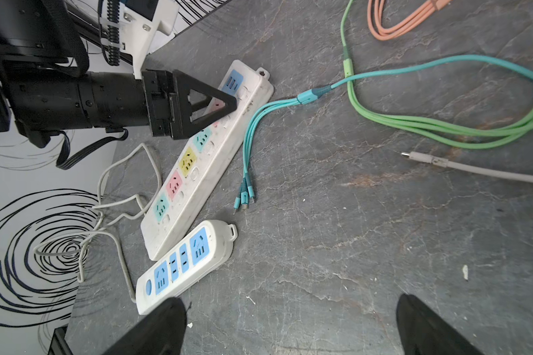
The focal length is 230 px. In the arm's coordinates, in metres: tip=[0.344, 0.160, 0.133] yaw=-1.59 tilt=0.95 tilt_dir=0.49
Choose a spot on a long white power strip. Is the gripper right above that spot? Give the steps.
Long white power strip: pixel (212, 147)
Going straight down, the gripper lands at: (371, 281)
Gap right in the image ≈ -0.186 m
Gap up in the image ≈ 0.155 m
Image right, in the arm's axes = (cos(yaw), sin(yaw)) = (cos(-1.59), sin(-1.59)) = (-0.019, -1.000)
Image up, in the arm's axes = (-sin(yaw), cos(yaw)) = (1.000, -0.019)
Move = gap right × image right + gap up × image up = -0.186 × (-0.019, -1.000) + 0.155 × (1.000, -0.019) = (0.159, 0.183) m
New position = tip + move = (0.344, 0.160) + (0.159, 0.183) = (0.503, 0.343) m
Length of the move = √(0.159² + 0.183²) = 0.242 m
Lined up (within 0.02 m)? 0.242 ≥ 0.02, so no
